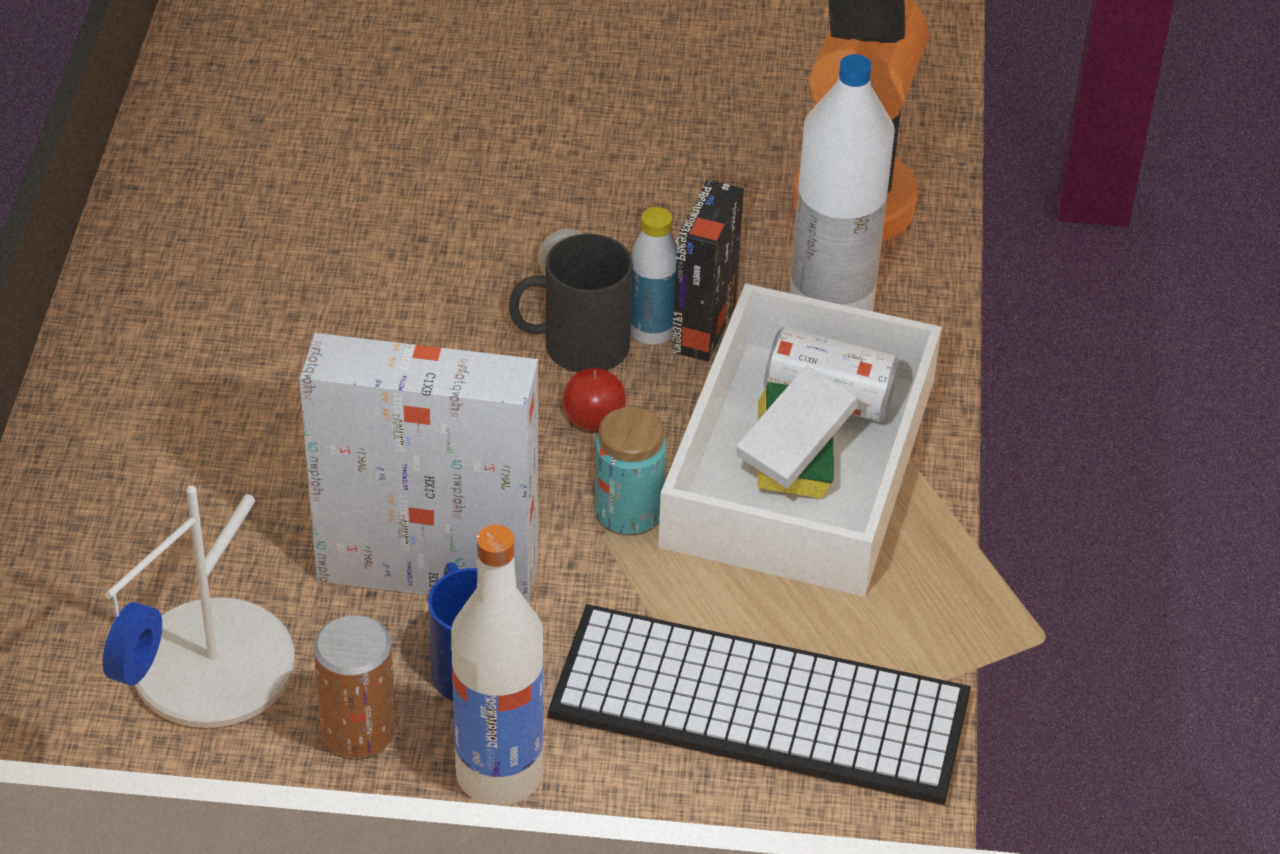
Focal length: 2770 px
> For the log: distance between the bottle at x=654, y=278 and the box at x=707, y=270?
6cm
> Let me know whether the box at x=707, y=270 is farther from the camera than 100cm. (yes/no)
yes
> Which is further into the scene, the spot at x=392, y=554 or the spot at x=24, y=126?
the spot at x=24, y=126
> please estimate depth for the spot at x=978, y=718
363cm
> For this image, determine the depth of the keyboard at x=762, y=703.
246cm
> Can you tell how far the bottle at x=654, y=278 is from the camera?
274cm
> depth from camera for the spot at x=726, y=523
256cm
